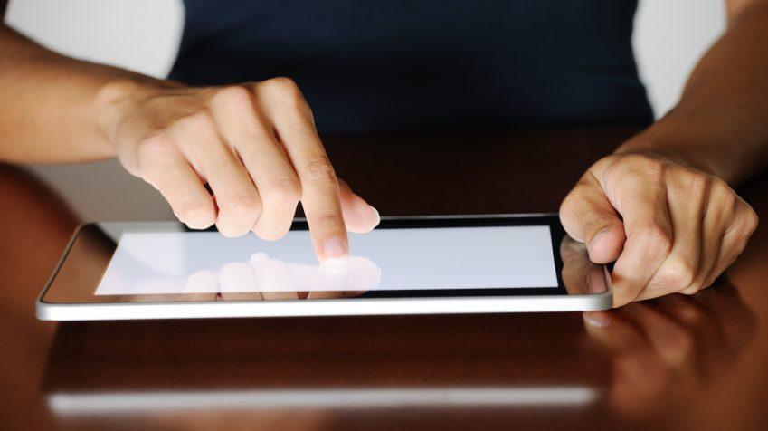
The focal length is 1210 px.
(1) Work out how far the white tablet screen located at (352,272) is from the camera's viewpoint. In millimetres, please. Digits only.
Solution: 519
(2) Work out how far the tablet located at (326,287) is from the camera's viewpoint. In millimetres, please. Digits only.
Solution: 507
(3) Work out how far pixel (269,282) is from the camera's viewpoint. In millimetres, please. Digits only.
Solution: 513
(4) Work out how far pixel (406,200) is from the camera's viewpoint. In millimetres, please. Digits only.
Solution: 628
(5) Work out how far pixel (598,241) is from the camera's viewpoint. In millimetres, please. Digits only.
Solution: 519
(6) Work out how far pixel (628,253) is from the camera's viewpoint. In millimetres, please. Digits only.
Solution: 508
